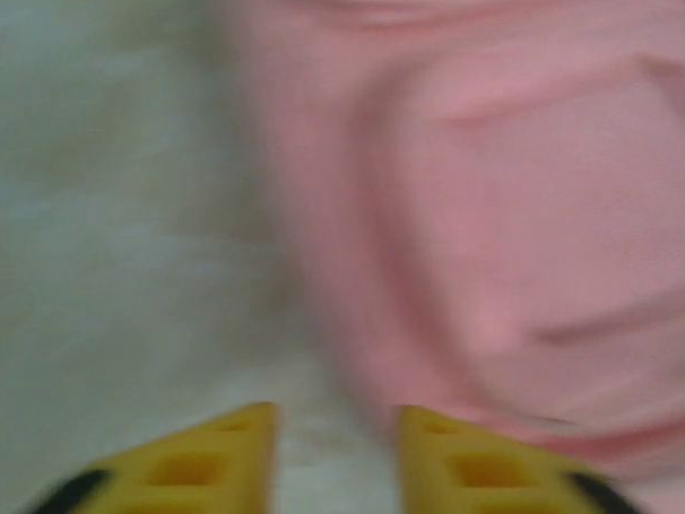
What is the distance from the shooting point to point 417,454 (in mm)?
70

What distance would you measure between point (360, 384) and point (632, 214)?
142mm

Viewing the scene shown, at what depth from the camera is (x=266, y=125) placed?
0.206 meters

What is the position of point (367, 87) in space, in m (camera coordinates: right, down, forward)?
(0.012, -0.079, 0.209)

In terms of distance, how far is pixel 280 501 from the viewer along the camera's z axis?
17.8cm

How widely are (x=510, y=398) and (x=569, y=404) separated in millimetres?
25

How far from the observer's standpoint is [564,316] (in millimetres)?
191

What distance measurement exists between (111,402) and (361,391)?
0.106 meters

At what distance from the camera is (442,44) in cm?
21.1

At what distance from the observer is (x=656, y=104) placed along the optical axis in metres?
0.207

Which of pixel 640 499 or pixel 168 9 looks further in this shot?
pixel 168 9

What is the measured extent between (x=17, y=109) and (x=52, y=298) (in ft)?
0.308

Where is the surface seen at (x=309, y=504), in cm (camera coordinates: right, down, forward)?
(-1.4, 10.1, 17.9)

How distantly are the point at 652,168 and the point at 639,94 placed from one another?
0.036m

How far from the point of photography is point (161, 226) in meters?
0.197

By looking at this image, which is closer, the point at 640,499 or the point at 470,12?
the point at 640,499

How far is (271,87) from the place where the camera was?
0.686ft

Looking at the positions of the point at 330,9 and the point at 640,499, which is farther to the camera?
the point at 330,9

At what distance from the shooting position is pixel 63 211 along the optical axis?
19.8 centimetres

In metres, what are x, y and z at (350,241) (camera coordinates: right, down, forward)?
(0.004, -0.007, 0.196)
